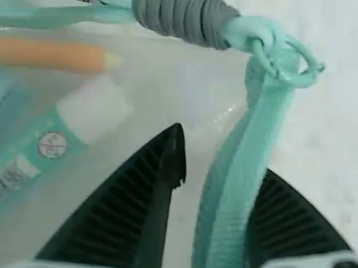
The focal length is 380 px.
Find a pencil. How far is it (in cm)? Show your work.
Location: (25, 50)
Endpoints: (30, 66), (32, 40)
Size in pixels = √((32 - 30)² + (66 - 40)²) = 26 px
Real size ≈ 1.1 cm
Distance from the camera = focal length × real size / size in pixels = 380 × 1.1 / 26 = 16.1 cm
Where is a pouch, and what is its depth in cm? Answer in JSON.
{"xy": [229, 194], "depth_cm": 10.5}
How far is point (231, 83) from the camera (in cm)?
16.4
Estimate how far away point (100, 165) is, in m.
0.162
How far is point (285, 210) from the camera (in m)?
0.103
